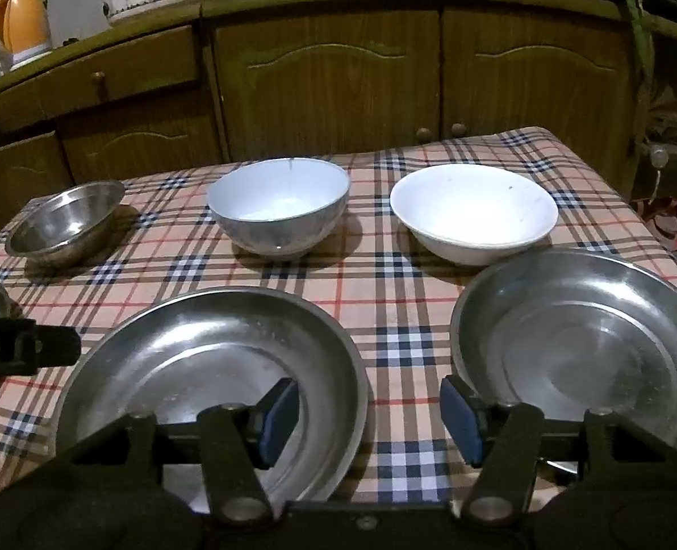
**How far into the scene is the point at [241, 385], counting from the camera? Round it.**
Maybe 28 cm.

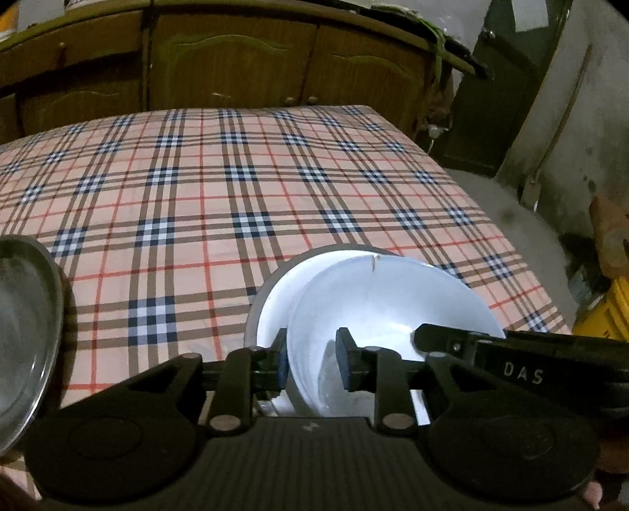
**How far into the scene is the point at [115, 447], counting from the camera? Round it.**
Maybe 4 cm.

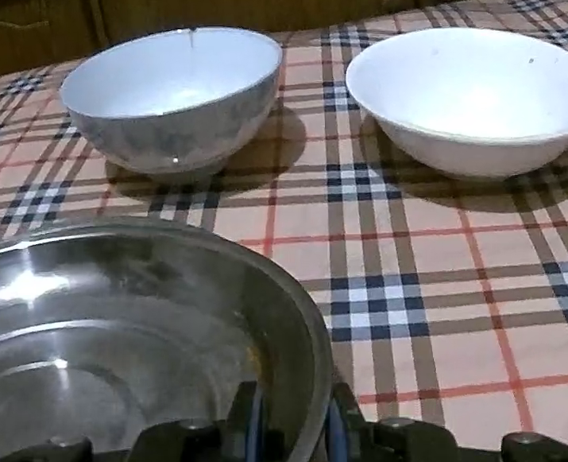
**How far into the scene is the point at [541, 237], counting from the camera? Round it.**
Maybe 28 cm.

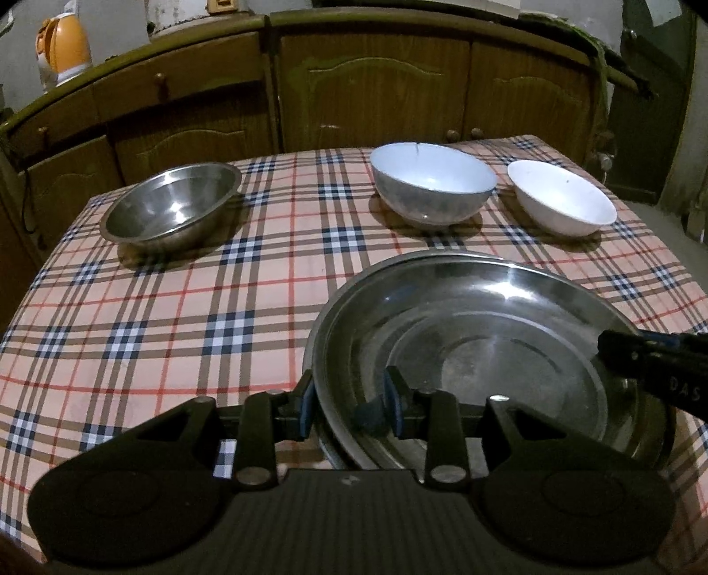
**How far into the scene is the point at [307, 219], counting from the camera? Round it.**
Maybe 35 cm.

